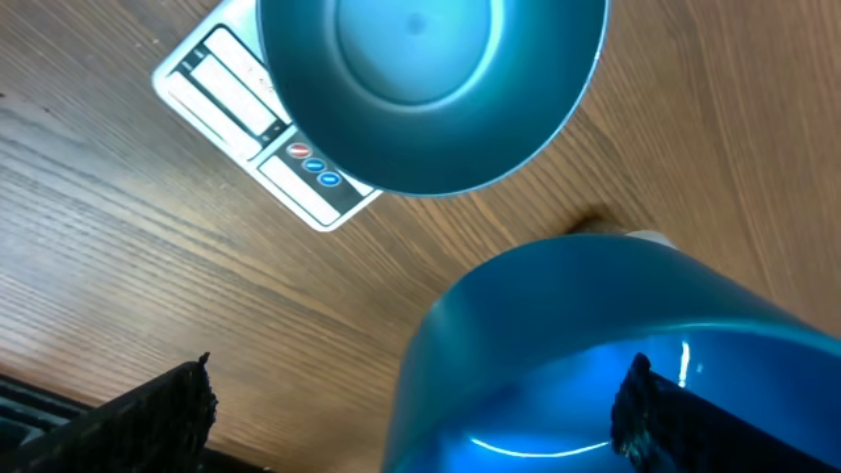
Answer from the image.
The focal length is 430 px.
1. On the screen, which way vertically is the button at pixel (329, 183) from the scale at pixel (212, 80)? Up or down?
Down
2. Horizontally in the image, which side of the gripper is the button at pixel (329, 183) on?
Left
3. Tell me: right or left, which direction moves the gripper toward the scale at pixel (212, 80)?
Left
